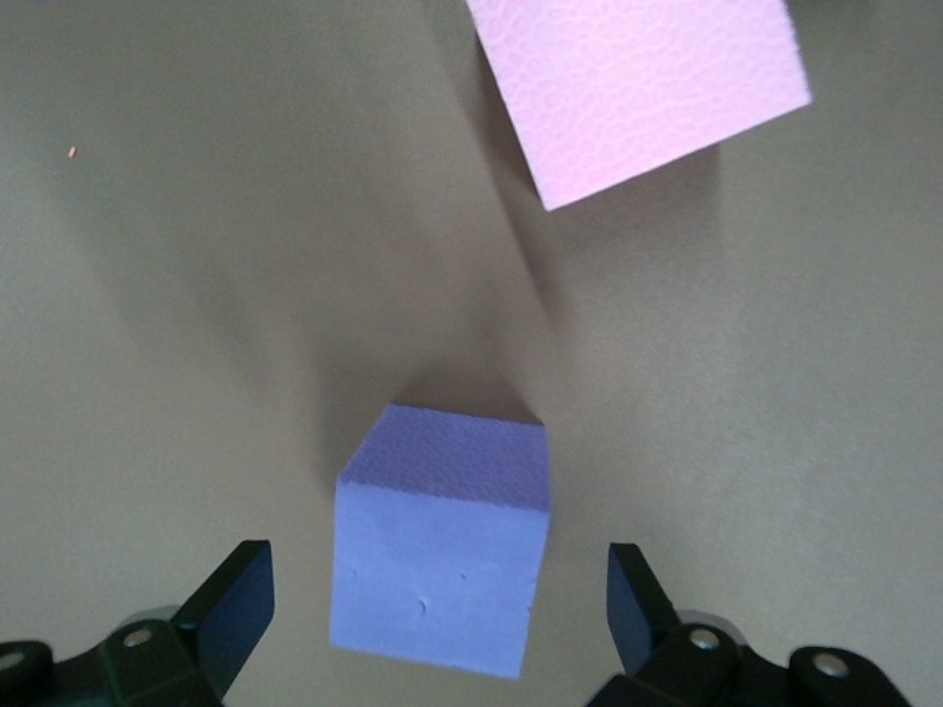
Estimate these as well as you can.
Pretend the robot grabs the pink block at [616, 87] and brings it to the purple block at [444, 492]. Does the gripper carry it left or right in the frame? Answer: Left
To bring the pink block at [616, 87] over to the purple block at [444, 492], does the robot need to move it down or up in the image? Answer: Down
